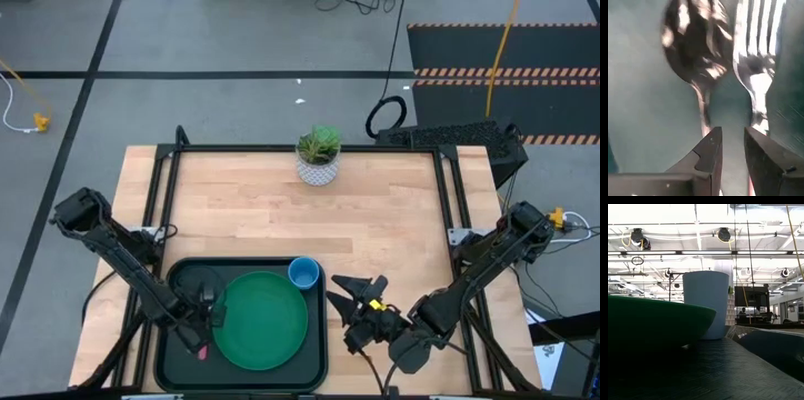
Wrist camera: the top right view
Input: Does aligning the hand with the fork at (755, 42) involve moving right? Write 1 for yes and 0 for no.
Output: 1
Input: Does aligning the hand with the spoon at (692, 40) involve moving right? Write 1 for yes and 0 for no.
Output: 0
